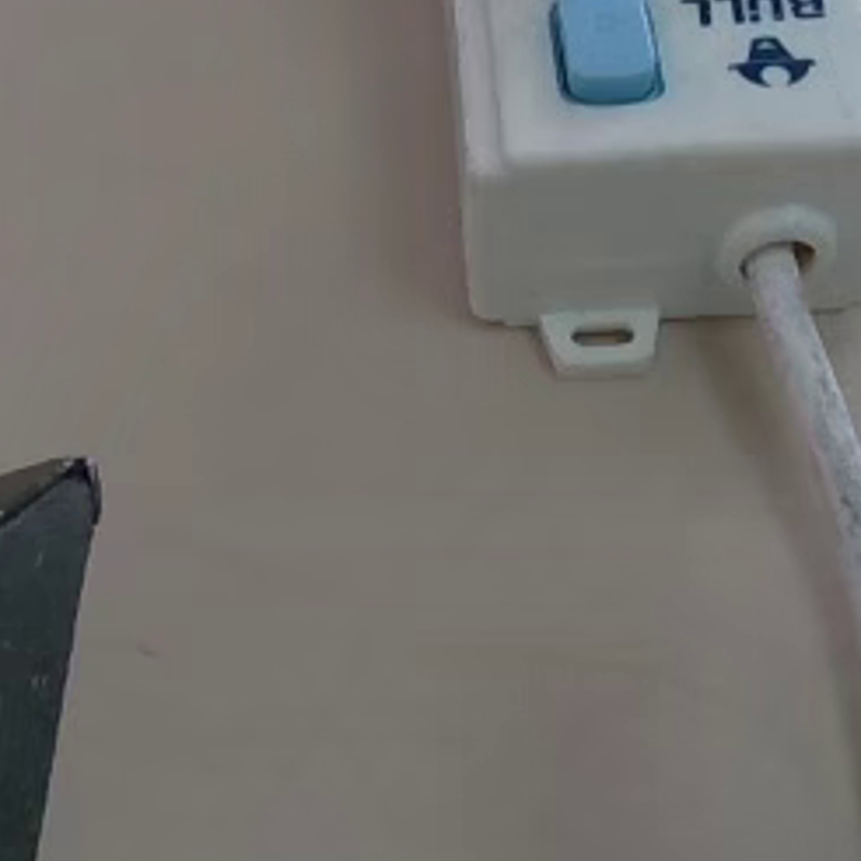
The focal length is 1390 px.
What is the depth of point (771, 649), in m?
0.166
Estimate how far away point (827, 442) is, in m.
0.166
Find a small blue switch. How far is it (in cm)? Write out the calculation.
Position in the image: (600, 43)
Opposite edges: (556, 53), (656, 36)
Apparent size = sqrt((656 - 556)**2 + (53 - 36)**2) = 101 px
Actual size ~ 1.2 cm
Depth = focal length * actual size / apparent size = 1390 * 1.2 / 101 = 16.5 cm
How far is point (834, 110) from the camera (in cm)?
16.4
